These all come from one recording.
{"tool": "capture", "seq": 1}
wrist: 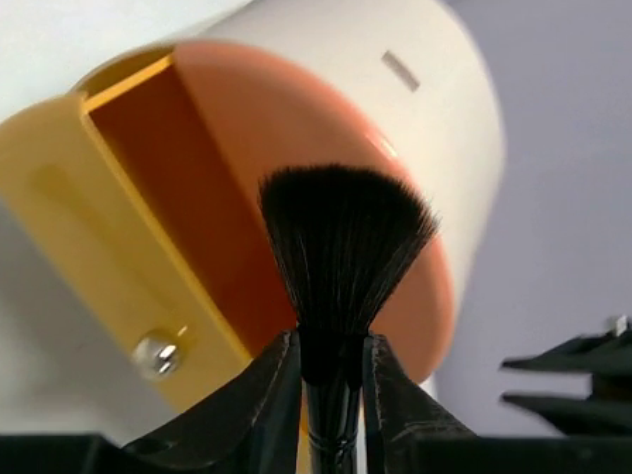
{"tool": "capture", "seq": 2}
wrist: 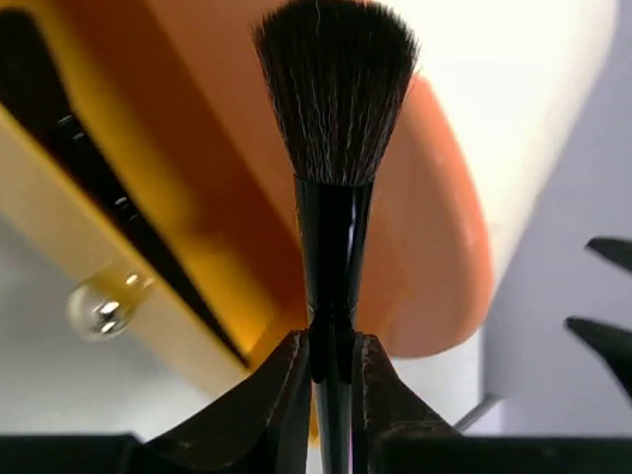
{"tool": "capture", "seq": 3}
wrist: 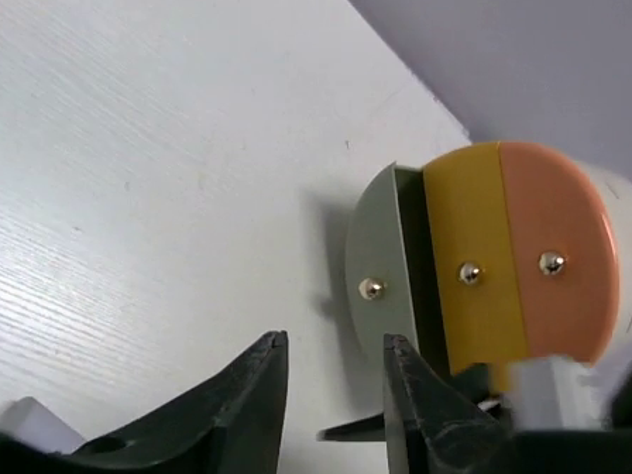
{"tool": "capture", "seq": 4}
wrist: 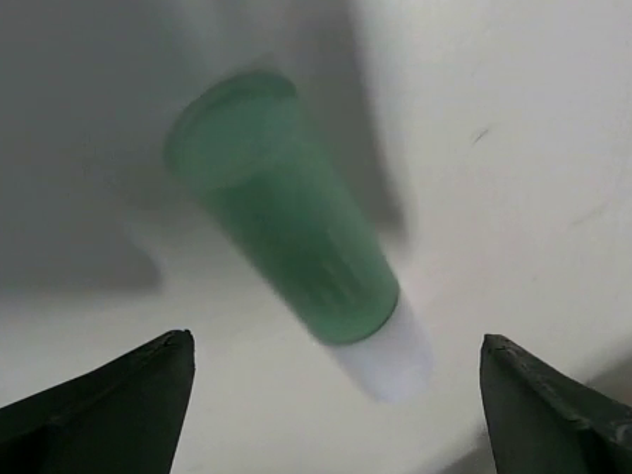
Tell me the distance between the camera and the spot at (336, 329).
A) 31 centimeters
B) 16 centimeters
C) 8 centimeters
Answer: B
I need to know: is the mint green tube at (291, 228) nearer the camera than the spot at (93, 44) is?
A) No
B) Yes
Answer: A
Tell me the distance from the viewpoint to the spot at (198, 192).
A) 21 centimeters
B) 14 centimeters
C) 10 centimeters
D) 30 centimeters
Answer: B
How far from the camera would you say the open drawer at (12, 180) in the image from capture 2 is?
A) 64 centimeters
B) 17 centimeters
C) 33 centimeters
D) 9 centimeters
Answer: B
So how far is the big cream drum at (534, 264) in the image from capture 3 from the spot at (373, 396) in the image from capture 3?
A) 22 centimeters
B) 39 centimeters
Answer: A
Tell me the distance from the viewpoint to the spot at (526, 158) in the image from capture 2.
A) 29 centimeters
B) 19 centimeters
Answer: B
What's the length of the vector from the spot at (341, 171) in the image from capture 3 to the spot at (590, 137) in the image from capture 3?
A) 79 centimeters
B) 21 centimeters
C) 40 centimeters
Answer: C
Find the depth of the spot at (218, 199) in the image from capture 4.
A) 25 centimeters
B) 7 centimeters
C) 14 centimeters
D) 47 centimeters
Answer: C
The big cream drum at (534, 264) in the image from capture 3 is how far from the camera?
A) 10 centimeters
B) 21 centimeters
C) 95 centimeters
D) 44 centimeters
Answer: D
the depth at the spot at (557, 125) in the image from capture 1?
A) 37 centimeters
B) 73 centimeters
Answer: B
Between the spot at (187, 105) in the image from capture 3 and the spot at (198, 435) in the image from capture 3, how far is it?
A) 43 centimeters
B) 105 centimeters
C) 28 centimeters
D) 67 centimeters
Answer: A
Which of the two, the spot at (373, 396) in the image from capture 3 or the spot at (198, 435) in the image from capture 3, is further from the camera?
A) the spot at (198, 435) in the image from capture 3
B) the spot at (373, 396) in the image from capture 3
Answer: B
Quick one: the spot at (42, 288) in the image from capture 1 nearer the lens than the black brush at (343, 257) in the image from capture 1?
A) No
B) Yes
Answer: A
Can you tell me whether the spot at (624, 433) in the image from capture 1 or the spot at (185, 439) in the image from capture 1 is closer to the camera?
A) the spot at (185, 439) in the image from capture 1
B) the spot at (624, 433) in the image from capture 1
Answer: A
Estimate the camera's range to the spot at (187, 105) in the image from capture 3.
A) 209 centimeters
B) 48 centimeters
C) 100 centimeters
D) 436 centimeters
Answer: B
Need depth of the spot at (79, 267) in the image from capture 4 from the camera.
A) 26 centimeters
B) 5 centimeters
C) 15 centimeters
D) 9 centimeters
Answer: C
